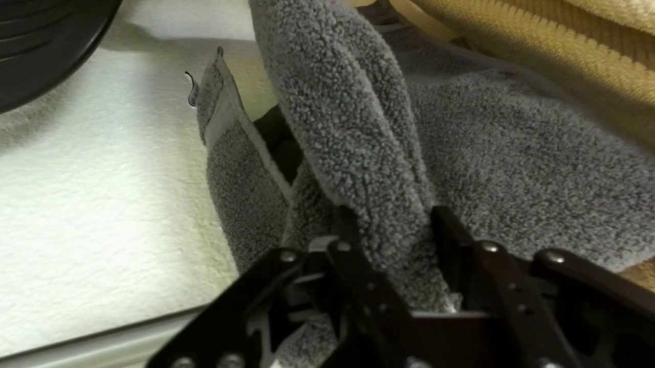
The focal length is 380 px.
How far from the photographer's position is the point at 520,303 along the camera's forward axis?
91 millimetres

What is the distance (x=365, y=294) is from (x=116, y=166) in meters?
0.355

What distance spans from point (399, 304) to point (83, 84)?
516 millimetres

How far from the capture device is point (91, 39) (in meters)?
0.317

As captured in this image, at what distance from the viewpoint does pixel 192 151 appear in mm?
387

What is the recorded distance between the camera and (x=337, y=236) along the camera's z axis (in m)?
0.138

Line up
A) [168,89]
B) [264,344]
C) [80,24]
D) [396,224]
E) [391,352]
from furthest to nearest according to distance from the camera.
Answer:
[168,89]
[80,24]
[396,224]
[264,344]
[391,352]

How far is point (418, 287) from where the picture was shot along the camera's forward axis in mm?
156

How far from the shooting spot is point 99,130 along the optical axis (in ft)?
1.337

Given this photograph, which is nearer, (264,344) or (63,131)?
(264,344)

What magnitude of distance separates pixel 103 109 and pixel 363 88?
386 mm

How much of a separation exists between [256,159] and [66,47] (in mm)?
206

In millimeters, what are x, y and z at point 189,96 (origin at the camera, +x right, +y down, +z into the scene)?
(-164, -105, 445)

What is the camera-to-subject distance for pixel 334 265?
0.115 metres

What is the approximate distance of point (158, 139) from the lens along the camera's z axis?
398mm

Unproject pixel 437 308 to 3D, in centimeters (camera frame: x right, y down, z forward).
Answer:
(4.6, 5.1, 15.7)

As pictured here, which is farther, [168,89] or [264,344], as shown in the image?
[168,89]
